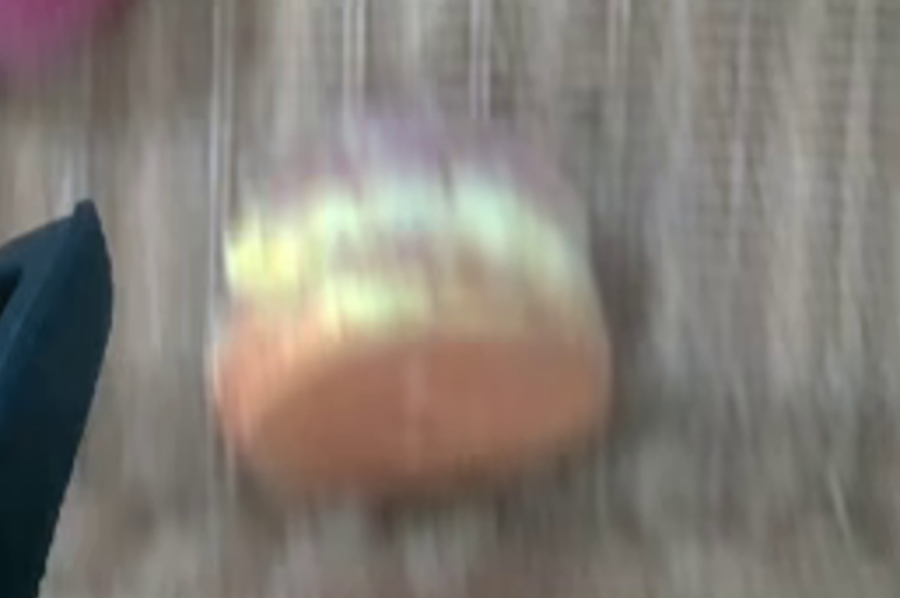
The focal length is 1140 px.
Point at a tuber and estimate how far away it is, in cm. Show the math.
Location: (411, 337)
Endpoints: (214, 316), (594, 285)
Size in pixels = sqrt((594 - 214)^2 + (316 - 285)^2) = 381 px
Real size ≈ 6.8 cm
Depth = focal length * real size / size in pixels = 1140 * 6.8 / 381 = 20.3 cm
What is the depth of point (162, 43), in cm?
25.4
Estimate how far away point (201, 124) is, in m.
0.26
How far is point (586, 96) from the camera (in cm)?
25.6
